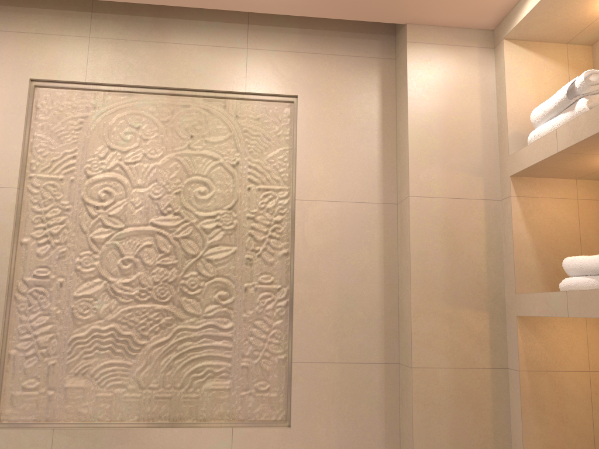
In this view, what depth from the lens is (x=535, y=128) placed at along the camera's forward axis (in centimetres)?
186

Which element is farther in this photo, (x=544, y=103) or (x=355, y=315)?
(x=355, y=315)

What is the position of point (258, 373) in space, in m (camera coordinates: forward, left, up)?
(2.00, 0.16, -0.58)

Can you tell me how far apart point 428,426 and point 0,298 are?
163cm

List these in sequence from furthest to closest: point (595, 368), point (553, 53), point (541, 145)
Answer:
1. point (553, 53)
2. point (595, 368)
3. point (541, 145)

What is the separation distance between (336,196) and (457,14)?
86 cm

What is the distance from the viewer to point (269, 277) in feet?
6.76

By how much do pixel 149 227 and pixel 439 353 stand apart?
1.21 meters

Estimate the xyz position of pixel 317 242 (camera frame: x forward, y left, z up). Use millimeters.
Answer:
(2079, -74, -72)

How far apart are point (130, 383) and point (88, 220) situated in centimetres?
65

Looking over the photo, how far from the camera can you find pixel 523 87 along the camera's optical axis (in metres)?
2.04

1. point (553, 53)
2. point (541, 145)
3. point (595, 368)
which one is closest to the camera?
point (541, 145)

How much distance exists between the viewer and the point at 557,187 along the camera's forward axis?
78.2 inches

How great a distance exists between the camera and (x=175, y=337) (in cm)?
199

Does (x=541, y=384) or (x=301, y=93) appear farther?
(x=301, y=93)

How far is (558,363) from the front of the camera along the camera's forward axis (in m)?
1.87

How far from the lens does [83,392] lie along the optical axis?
1919 mm

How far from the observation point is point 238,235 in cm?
208

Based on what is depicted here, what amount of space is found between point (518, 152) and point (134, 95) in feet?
4.98

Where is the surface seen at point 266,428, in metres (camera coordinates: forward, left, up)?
(1.95, 0.12, -0.77)

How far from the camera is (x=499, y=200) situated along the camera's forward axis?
2.03 metres

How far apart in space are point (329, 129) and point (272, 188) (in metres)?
0.34
